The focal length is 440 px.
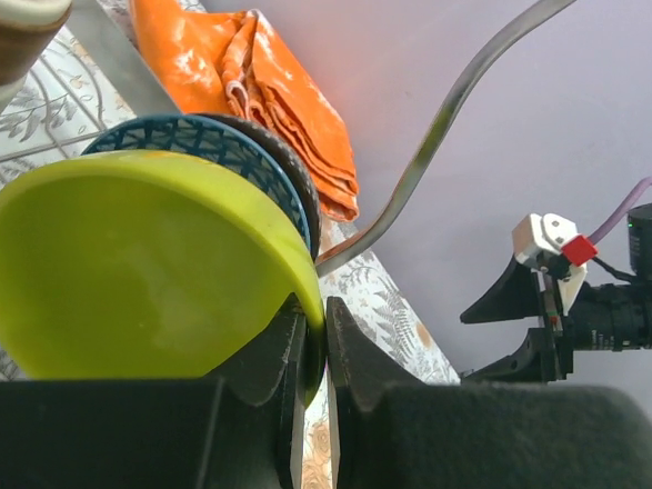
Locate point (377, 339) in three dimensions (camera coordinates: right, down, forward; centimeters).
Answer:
(6.1, 11.3, 52.1)

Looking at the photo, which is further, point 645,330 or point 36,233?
point 645,330

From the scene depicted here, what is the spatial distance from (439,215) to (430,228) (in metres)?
0.025

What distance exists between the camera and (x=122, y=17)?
0.398 meters

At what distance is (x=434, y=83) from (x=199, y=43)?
0.321m

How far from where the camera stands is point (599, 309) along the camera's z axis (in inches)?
14.67

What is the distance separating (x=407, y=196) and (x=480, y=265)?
1.431 feet

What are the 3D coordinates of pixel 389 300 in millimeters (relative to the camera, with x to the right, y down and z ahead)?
(88, 78, 605)

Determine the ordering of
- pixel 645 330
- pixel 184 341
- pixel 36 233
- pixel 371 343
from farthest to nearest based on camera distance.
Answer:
pixel 645 330
pixel 184 341
pixel 36 233
pixel 371 343

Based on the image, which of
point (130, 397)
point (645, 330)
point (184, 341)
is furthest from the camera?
point (645, 330)

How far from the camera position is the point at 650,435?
3.1cm

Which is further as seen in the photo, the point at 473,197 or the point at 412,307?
the point at 412,307

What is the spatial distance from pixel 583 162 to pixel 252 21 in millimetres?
459

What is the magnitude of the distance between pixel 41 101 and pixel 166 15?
137 mm

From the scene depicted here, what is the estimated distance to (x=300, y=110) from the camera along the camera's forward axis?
1.512 feet

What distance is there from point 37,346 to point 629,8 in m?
0.641

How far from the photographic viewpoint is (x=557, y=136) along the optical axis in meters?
0.564

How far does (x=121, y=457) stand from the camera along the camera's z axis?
0.097 feet

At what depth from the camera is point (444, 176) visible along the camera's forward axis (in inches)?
24.38

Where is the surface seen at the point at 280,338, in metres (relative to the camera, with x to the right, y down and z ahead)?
(-0.010, 0.021, 0.099)

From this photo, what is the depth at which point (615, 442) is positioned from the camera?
1.21 inches

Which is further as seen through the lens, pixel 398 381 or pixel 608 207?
pixel 608 207

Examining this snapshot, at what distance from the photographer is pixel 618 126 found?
0.540 meters
